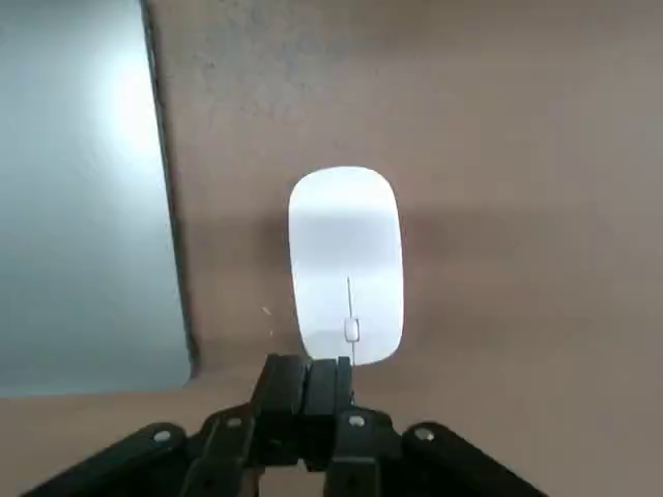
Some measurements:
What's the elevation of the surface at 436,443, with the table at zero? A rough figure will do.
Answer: around 14 cm
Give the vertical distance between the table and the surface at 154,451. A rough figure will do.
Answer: around 14 cm
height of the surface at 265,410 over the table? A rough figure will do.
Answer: around 12 cm
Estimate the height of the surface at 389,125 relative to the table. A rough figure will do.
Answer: around 0 cm
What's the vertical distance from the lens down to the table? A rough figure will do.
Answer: around 22 cm
